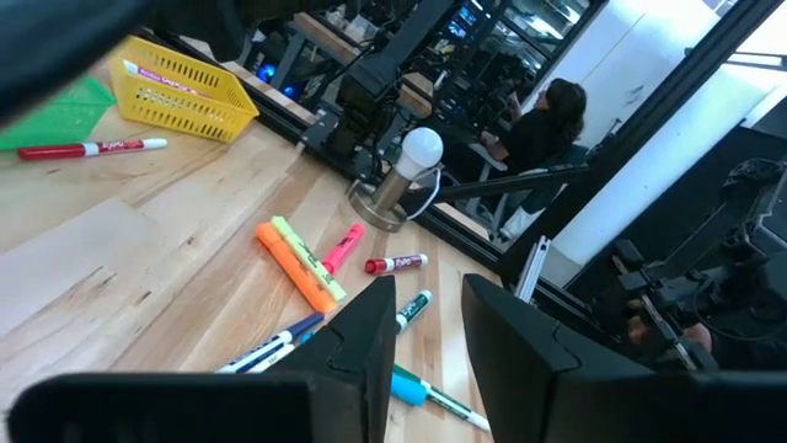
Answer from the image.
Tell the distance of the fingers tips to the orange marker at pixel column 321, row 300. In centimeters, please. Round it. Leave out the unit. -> 28
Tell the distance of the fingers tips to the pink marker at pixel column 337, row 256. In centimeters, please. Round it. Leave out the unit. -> 35
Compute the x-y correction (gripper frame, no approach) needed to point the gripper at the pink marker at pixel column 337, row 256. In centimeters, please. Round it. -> left by 8, down by 13
